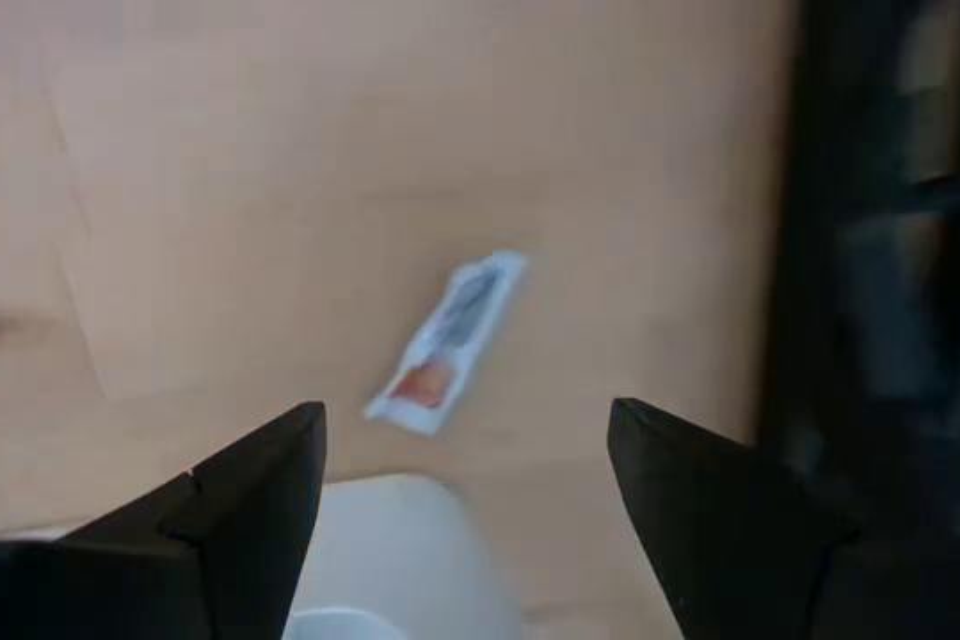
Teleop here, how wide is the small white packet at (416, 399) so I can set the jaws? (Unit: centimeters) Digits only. 2.0
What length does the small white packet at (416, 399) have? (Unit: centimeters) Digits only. 6.5
